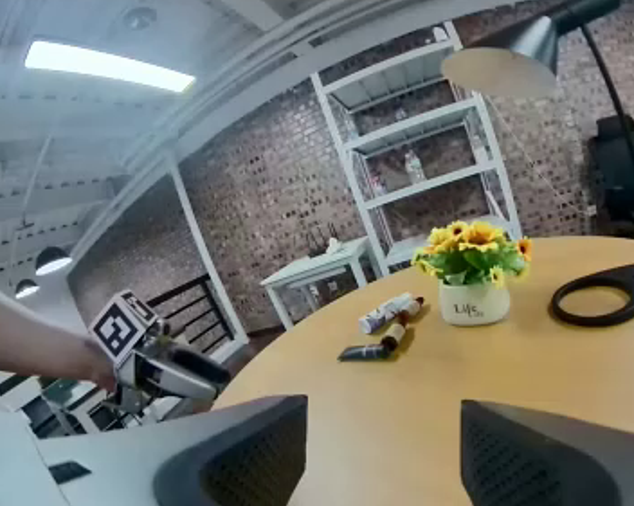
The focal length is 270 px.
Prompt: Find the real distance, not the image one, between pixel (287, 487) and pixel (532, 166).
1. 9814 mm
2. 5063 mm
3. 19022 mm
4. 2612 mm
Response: 4.

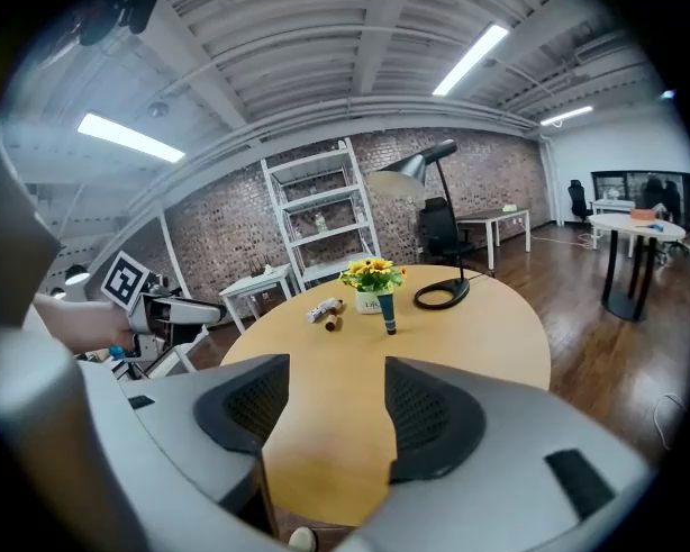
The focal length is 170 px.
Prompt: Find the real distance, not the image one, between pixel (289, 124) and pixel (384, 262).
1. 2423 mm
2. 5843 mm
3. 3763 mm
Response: 1.

